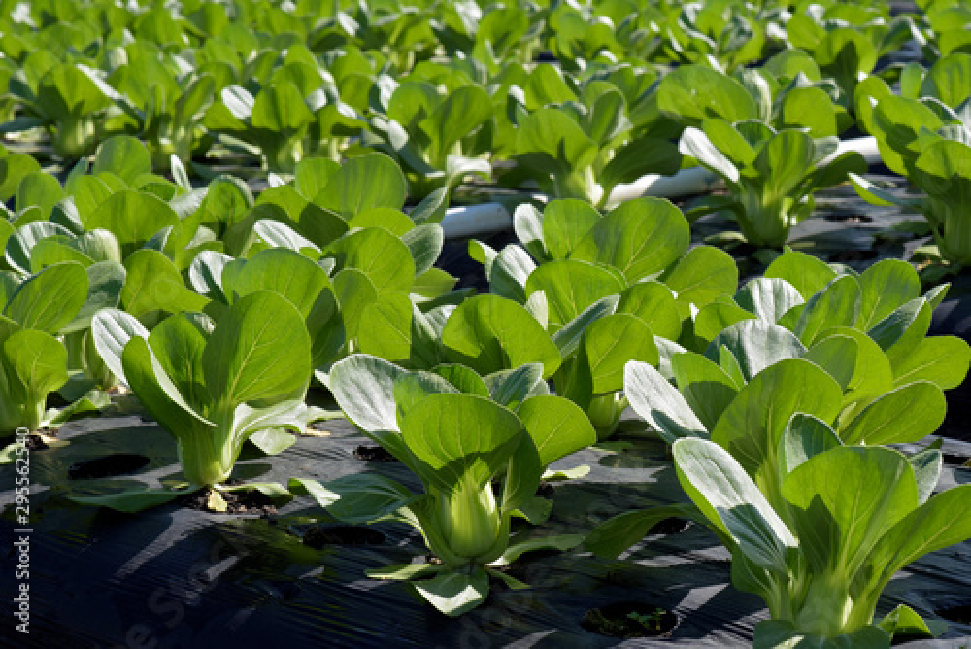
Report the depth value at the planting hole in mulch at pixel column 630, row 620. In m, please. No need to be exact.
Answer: 1.3 meters.
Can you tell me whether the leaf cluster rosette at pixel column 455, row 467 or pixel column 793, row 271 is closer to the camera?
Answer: The leaf cluster rosette at pixel column 455, row 467.
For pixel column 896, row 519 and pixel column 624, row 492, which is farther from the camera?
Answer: Pixel column 624, row 492.
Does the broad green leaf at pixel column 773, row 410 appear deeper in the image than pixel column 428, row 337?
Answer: No.
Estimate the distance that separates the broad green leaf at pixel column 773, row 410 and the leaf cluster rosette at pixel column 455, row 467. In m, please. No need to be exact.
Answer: 0.2 meters.
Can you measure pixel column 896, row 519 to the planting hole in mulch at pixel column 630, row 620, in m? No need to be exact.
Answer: 0.2 meters.
